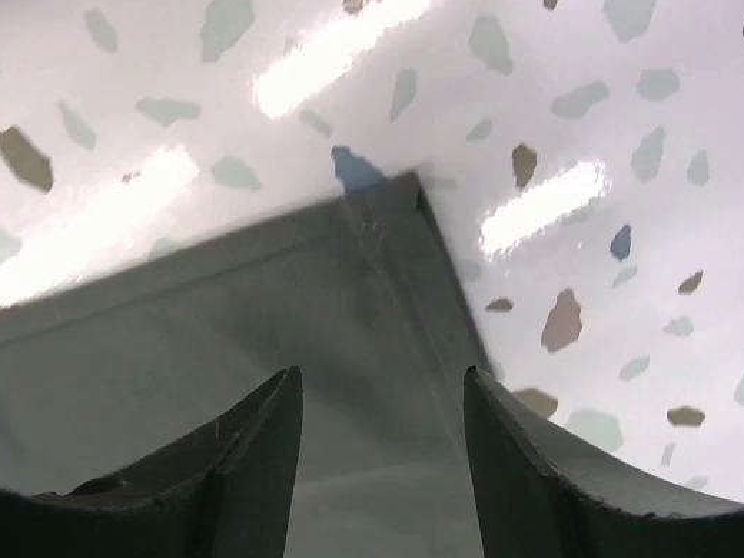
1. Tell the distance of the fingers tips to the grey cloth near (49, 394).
Roughly 133 millimetres.
